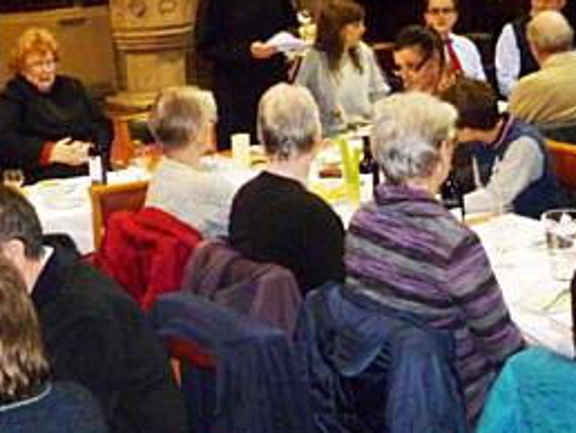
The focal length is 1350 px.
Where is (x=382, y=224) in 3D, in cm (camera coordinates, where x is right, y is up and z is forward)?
(21, -2, 305)

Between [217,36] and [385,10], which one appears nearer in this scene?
[217,36]

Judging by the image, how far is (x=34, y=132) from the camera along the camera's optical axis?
5873 millimetres

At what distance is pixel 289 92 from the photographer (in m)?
3.89

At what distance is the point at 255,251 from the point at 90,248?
1.83 m

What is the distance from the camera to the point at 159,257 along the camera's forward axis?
12.4 ft

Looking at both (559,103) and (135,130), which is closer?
(559,103)

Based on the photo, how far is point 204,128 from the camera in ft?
13.8

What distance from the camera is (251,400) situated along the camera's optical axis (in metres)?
2.96

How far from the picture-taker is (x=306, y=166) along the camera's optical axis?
3.91 meters

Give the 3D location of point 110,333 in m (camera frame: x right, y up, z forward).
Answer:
(-0.36, -0.24, 2.76)

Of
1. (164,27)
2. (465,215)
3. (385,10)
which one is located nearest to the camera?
(465,215)

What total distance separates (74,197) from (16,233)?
2.70 metres

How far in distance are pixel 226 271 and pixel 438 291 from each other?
676 millimetres

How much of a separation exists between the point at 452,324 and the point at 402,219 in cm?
25

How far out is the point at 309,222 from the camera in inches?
141

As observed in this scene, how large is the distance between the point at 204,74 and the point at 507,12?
388 cm

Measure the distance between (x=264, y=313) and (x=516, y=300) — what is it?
2.39ft

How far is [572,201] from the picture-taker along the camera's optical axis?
5147mm

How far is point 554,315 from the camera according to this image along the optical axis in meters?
3.47

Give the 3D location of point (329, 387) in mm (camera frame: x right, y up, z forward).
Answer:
(89, -375, 3047)

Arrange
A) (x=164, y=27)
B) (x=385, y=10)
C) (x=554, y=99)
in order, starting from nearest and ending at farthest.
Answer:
(x=554, y=99), (x=164, y=27), (x=385, y=10)

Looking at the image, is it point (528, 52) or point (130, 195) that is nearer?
point (130, 195)
